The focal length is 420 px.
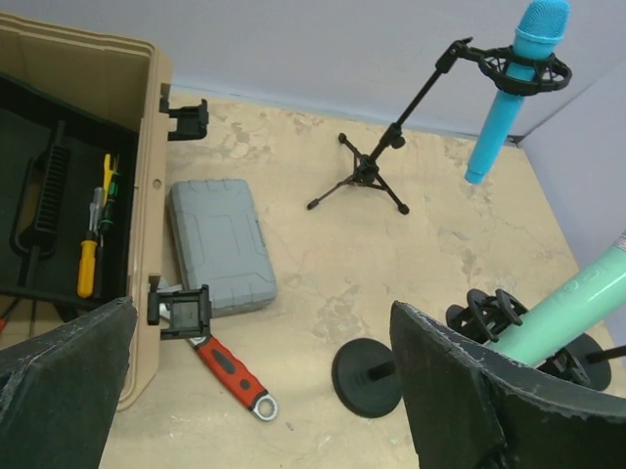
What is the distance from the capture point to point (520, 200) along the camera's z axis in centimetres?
94.8

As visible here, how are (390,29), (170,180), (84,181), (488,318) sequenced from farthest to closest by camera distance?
(390,29)
(170,180)
(84,181)
(488,318)

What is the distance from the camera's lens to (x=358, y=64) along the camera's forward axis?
796 millimetres

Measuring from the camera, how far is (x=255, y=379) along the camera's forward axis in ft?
1.754

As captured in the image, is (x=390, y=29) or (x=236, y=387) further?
(x=390, y=29)

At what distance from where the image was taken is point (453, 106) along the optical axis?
935mm

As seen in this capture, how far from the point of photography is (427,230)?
80.0cm

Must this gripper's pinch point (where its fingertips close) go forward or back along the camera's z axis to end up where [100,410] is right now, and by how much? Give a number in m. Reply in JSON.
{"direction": "back", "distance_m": 0.036}

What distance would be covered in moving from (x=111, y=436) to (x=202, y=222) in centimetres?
28.5

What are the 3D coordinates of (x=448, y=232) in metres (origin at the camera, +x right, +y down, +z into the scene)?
(0.257, -0.004, 0.817)

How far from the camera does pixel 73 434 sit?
9.7 cm

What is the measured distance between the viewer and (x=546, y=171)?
1020 millimetres

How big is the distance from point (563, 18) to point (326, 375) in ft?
1.680

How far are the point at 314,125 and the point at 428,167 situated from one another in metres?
0.256

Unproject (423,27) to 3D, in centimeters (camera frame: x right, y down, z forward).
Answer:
(19.1, -36.0, 74.5)

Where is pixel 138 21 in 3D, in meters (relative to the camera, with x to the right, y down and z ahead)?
(-0.280, -0.340, 0.654)

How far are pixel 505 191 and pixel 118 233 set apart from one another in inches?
31.22

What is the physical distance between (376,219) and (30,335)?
55.4 cm

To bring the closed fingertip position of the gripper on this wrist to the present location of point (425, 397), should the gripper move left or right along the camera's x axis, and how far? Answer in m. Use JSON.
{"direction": "right", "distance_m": 0.047}

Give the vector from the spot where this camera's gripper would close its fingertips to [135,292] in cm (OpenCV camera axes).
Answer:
(-14.6, 2.8, 22.9)

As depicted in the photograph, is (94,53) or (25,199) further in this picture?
(94,53)

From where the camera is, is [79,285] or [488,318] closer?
[488,318]

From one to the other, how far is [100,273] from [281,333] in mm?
254

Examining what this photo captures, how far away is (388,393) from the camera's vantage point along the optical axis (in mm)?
597

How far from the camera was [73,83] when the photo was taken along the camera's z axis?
54.1cm

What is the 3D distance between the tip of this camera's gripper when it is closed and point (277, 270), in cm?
49.7

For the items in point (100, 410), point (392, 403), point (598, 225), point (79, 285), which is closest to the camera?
point (100, 410)
